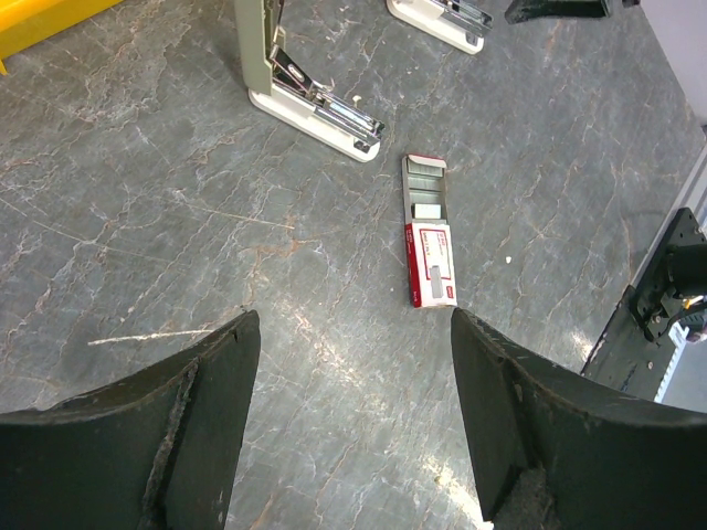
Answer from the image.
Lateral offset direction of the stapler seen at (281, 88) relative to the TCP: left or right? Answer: Left
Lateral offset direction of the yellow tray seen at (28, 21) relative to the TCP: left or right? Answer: Left
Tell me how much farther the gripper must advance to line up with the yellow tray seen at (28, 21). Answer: 15.7 cm
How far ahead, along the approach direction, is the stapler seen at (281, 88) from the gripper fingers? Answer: 19.3 cm
